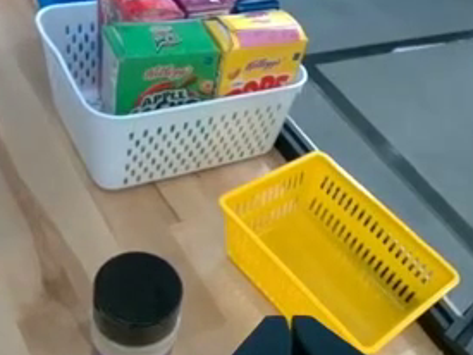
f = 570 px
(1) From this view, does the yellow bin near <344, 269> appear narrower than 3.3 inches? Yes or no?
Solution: No
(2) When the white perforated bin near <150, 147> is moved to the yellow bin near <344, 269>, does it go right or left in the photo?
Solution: Right
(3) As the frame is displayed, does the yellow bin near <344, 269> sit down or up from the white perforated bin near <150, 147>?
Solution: Down
